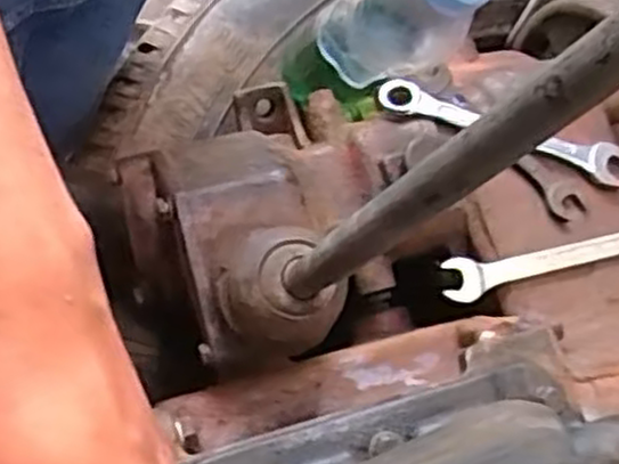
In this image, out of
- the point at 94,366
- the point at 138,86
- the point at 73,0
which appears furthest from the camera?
the point at 138,86

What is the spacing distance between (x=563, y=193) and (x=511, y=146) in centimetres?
29.5

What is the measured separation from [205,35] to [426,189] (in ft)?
1.395

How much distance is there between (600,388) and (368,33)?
0.244m

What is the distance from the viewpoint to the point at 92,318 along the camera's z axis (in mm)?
317

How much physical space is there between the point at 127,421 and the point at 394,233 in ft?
0.404

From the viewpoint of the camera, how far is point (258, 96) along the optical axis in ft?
2.008

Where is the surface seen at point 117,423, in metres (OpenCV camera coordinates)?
(-0.070, 0.070, 0.313)

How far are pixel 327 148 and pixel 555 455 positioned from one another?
0.240m

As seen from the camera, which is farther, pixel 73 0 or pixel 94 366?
pixel 73 0

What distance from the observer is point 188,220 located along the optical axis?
0.447 meters

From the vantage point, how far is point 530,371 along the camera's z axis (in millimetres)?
424

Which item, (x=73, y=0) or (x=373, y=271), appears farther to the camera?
(x=373, y=271)

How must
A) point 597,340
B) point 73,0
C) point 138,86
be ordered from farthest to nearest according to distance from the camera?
point 138,86 → point 597,340 → point 73,0

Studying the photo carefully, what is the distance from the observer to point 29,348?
0.973ft

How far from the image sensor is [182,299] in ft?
1.555

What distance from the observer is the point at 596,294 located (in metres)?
0.490

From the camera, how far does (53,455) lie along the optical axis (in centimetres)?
29.5

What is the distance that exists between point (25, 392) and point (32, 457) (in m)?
0.022

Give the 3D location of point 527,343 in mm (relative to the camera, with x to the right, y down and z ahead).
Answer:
(109, 56, 431)

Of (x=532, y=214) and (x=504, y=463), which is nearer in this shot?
(x=504, y=463)

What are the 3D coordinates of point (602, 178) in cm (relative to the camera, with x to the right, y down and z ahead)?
(17.4, -3.2, 51.1)

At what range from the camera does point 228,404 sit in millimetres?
447
